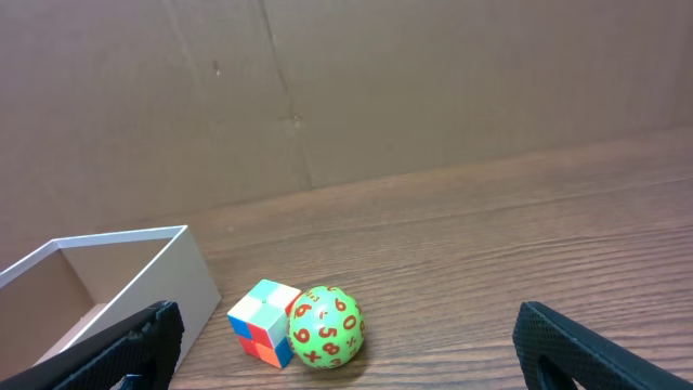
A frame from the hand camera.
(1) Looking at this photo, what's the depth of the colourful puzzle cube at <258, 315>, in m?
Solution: 0.304 m.
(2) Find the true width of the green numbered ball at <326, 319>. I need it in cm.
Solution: 6.1 cm.
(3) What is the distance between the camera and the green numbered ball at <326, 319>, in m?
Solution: 0.274 m.
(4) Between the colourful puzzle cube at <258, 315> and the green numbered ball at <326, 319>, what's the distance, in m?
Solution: 0.069 m.
